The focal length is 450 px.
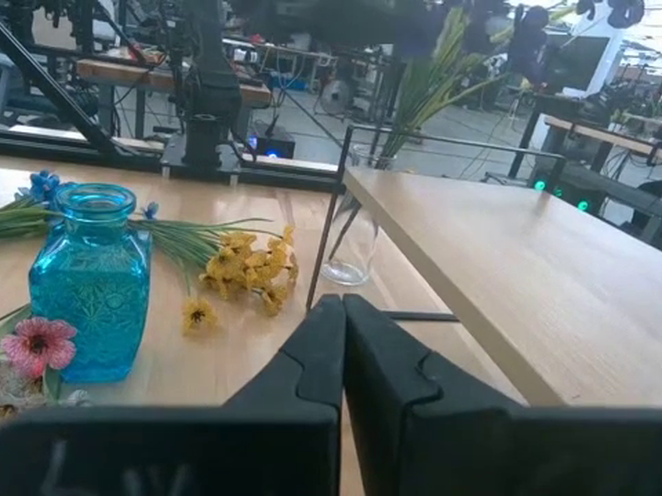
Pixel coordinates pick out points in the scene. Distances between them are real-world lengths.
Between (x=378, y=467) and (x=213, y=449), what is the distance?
0.166 feet

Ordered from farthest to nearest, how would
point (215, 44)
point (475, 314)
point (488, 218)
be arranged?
point (215, 44) > point (488, 218) > point (475, 314)

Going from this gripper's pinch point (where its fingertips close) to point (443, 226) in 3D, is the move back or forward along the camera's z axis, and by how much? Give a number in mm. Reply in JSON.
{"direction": "forward", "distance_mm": 163}

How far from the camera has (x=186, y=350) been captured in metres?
0.339

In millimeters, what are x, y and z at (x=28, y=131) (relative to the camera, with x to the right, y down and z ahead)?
(-489, -189, 680)

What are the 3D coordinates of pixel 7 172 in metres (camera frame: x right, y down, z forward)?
(-0.443, -0.103, 0.573)

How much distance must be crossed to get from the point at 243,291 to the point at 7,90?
216.3cm

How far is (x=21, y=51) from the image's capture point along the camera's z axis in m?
0.575

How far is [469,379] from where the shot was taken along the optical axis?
69 mm

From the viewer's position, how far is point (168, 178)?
677mm

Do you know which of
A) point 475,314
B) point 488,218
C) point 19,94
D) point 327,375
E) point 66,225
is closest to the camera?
point 327,375

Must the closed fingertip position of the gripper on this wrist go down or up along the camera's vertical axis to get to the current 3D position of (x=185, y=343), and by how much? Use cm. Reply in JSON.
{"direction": "down", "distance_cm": 5.8}

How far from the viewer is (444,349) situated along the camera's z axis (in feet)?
1.375

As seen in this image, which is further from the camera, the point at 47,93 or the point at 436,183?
the point at 47,93

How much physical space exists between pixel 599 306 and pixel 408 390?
0.187m

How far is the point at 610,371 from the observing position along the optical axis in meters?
0.164

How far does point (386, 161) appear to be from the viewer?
1.286ft

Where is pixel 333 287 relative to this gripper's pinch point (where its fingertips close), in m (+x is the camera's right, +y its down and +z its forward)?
(0.000, 0.023, 0.371)

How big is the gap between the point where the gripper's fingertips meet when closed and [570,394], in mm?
87

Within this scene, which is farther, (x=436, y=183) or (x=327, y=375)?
(x=436, y=183)

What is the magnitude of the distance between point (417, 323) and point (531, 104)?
11.662 ft

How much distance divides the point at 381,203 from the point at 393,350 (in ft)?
0.719

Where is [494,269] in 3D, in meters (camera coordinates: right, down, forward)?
(0.080, 0.011, 0.228)

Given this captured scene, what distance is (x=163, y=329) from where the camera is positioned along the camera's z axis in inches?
13.97

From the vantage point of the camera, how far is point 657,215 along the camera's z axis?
2293mm

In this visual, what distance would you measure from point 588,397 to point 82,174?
0.669m

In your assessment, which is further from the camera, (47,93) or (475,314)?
(47,93)
